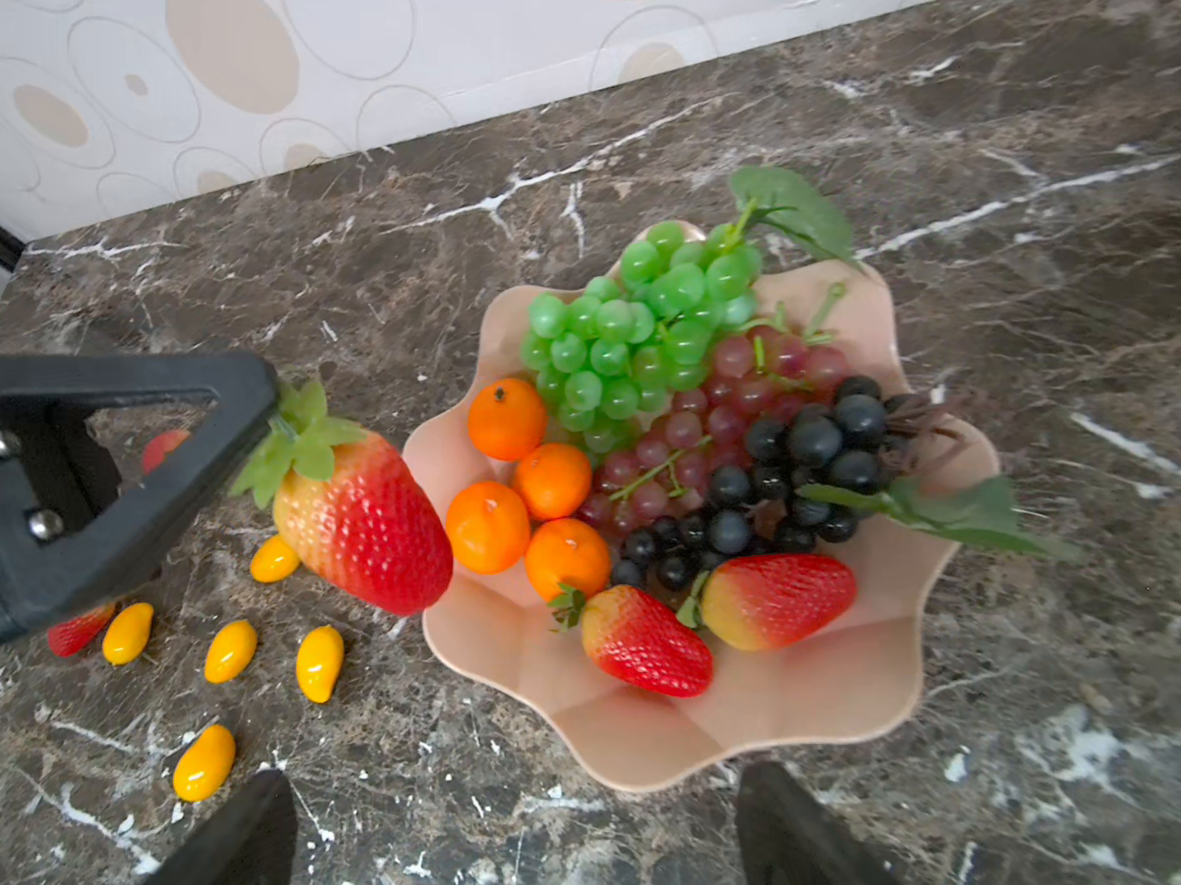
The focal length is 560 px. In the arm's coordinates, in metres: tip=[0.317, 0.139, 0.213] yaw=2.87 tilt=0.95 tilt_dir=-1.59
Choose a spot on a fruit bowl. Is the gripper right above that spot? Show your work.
Fruit bowl: pixel (825, 691)
Spot straight below the gripper: (627, 772)
Offset right in the picture ~ 0.075 m
Offset up in the picture ~ 0.025 m
Picture right, in the arm's axes = (cos(yaw), sin(yaw)) = (cos(2.87), sin(2.87)) = (-0.963, 0.268)
Picture up, in the arm's axes = (-sin(yaw), cos(yaw)) = (-0.268, -0.963)
Move = offset right * picture right + offset up * picture up = 0.075 * (-0.963, 0.268) + 0.025 * (-0.268, -0.963) = (-0.079, -0.004) m
Goal = tip + move = (0.317, 0.139) + (-0.079, -0.004) = (0.238, 0.135) m
Length of the move = sqrt((-0.079)**2 + (-0.004)**2) = 0.079 m
Lined up (within 0.02 m)? 0.079 >= 0.02, so no
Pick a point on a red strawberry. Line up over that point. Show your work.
Red strawberry: pixel (770, 597)
Spot straight below the gripper: (627, 772)
Offset right in the picture ~ 0.062 m
Offset up in the picture ~ 0.059 m
Picture right, in the arm's axes = (cos(yaw), sin(yaw)) = (cos(2.87), sin(2.87)) = (-0.963, 0.268)
Picture up, in the arm's axes = (-sin(yaw), cos(yaw)) = (-0.268, -0.963)
Move = offset right * picture right + offset up * picture up = 0.062 * (-0.963, 0.268) + 0.059 * (-0.268, -0.963) = (-0.076, -0.040) m
Goal = tip + move = (0.317, 0.139) + (-0.076, -0.040) = (0.241, 0.099) m
Length of the move = sqrt((-0.076)**2 + (-0.040)**2) = 0.086 m
Lined up before the move (within 0.02 m)? 0.086 >= 0.02, so no
